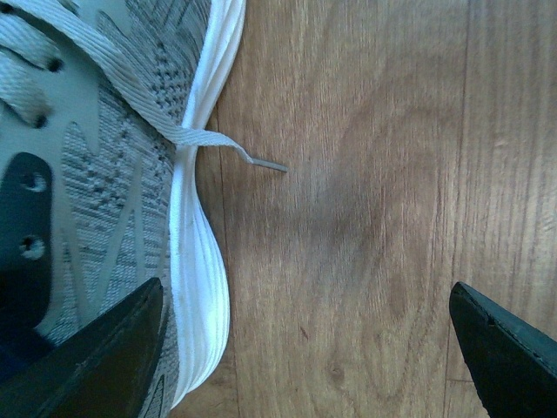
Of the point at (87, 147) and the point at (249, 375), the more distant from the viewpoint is the point at (249, 375).
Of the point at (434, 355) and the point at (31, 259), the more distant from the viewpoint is the point at (434, 355).
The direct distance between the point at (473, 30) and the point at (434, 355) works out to 14.3 centimetres.
